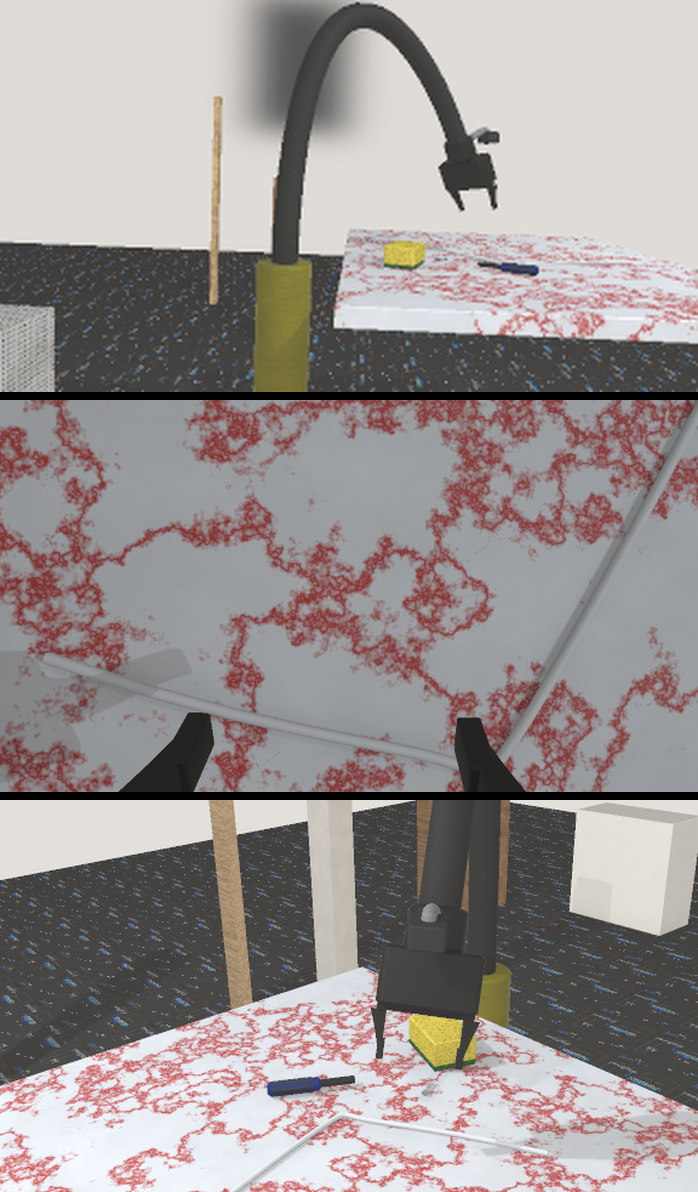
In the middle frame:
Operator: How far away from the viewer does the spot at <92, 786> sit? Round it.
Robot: 0.23 m
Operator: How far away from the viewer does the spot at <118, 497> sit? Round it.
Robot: 0.23 m
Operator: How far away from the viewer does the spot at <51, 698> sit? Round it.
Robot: 0.23 m
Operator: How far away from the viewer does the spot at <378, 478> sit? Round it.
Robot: 0.24 m
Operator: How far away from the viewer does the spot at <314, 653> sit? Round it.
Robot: 0.24 m
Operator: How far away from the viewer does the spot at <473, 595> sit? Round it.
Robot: 0.25 m
